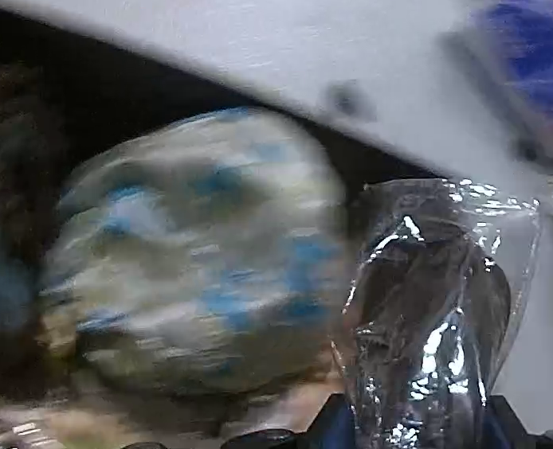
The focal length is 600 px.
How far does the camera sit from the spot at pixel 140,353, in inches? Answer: approx. 5.9 in
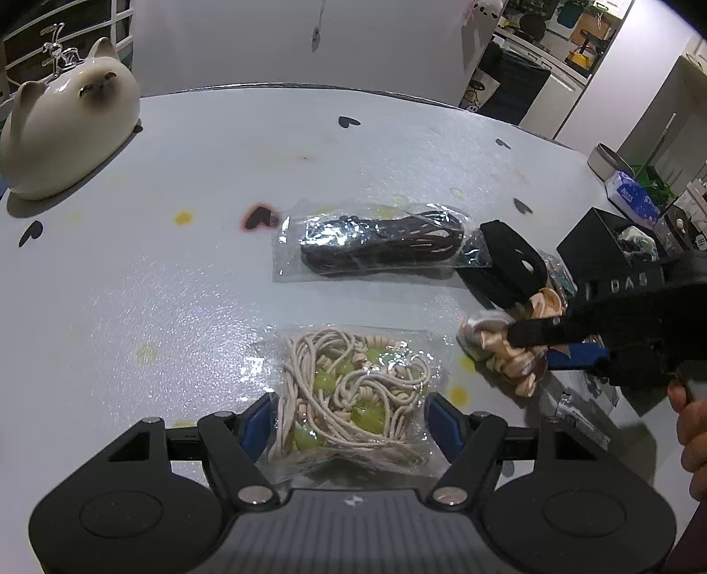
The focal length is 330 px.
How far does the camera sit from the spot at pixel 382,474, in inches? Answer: approx. 6.1 in
